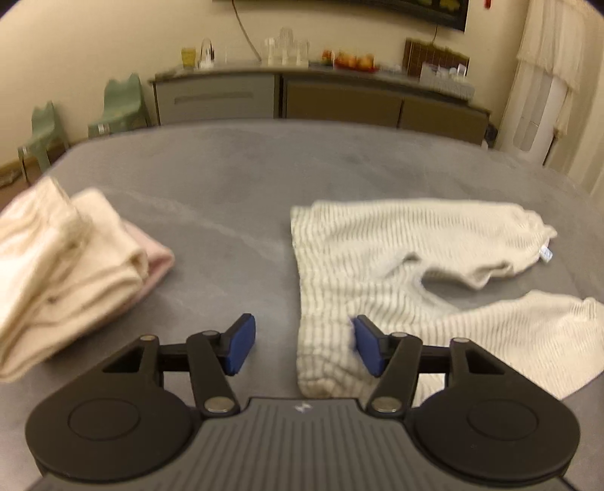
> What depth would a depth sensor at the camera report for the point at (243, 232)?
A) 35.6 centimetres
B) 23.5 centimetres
B)
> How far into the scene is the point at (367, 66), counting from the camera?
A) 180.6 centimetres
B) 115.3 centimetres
B)
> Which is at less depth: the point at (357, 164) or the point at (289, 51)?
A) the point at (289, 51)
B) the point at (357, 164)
B)
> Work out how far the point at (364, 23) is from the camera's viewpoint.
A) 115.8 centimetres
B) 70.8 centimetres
A)
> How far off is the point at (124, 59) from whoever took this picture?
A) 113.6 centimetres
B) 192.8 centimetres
A)
